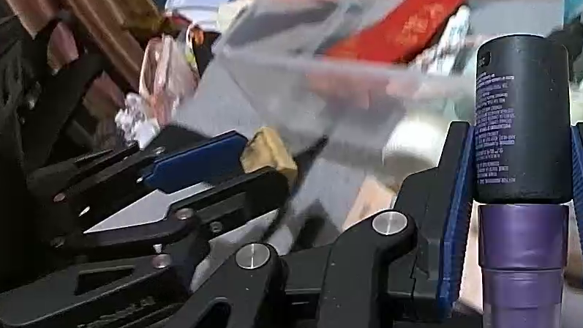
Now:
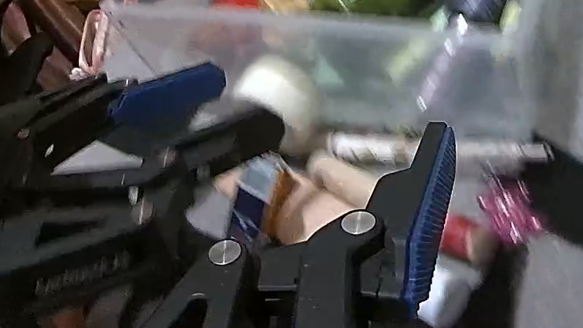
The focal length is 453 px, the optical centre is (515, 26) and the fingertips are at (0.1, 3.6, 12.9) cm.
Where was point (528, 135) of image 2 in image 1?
out of view
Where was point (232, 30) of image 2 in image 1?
[356, 82]
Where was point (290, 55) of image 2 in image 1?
[430, 111]
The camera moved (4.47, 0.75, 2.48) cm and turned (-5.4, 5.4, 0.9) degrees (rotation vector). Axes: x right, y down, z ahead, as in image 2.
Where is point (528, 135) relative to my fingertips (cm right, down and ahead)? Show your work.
Match in image 1: out of view, so can't triangulate
Depth by eye ≈ 18.3 cm
Right of the camera = (x − centre x) × depth ÷ focal length = (528 − 515) × 18.3 ÷ 453 = 0.5 cm
Down from the camera = (y − centre y) × depth ÷ focal length = (135 − 26) × 18.3 ÷ 453 = 4.4 cm
From the fingertips = (right, down, depth) − fingertips = (0.5, 4.4, 18.3) − (0.1, 3.6, 12.9) = (0.4, 0.8, 5.4) cm
Is that point where the fingertips would close? no
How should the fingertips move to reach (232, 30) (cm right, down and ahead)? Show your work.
Match in image 1: (356, 82)
Lens distortion: too large to triangulate
Depth by eye ≈ 16.6 cm
Right of the camera ≈ -12.0 cm
Down from the camera ≈ 0.2 cm
From the fingertips = (right, down, depth) − fingertips = (-12.0, 0.2, 16.6) − (0.1, 3.6, 12.9) = (-12.1, -3.4, 3.7) cm
Is that point where the fingertips would close? no
